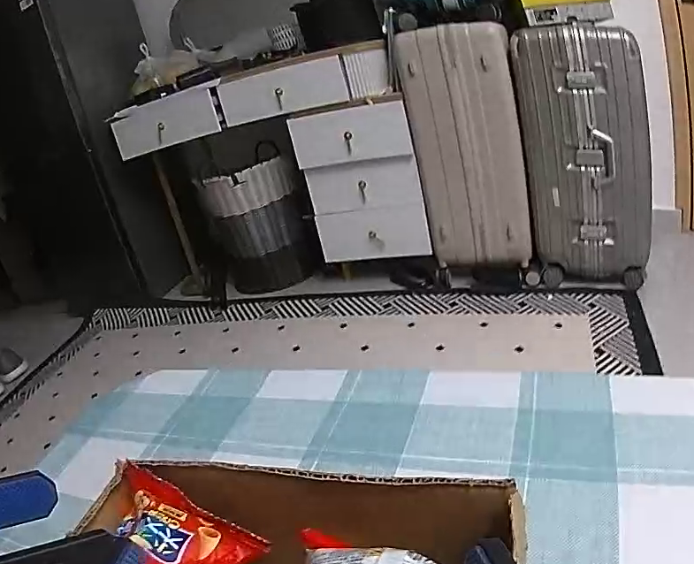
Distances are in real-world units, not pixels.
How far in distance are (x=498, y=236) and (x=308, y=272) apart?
2.666 feet

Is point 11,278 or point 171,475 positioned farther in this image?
point 11,278

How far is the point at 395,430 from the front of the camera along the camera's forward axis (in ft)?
1.40

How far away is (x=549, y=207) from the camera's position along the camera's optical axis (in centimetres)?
169.3

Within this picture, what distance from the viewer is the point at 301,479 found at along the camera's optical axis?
0.23 metres

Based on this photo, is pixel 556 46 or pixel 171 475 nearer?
pixel 171 475

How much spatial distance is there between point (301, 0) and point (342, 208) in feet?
2.76

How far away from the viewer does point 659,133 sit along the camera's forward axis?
1.81 metres

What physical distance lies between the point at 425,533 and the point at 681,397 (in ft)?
1.00

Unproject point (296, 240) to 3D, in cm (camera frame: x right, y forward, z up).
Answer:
(-19.9, 217.6, 16.7)

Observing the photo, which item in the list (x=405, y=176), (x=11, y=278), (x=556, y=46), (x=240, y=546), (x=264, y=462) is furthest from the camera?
(x=11, y=278)

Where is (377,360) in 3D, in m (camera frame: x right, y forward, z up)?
(0.092, 1.593, -0.230)

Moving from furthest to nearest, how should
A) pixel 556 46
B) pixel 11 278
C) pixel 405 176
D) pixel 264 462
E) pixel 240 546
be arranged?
pixel 11 278 > pixel 405 176 > pixel 556 46 > pixel 264 462 > pixel 240 546

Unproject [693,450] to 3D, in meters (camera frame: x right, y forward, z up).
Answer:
(0.267, 0.337, -0.110)

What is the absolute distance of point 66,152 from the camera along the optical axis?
194.9 cm

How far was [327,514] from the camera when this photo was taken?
0.779ft

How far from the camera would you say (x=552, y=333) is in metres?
1.55

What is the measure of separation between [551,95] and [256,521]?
64.41 inches

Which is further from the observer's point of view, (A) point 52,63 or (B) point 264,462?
(A) point 52,63

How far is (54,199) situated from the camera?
2.10m

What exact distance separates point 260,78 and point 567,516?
1.81 meters

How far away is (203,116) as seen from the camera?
189.2cm

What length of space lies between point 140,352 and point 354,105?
1187 millimetres
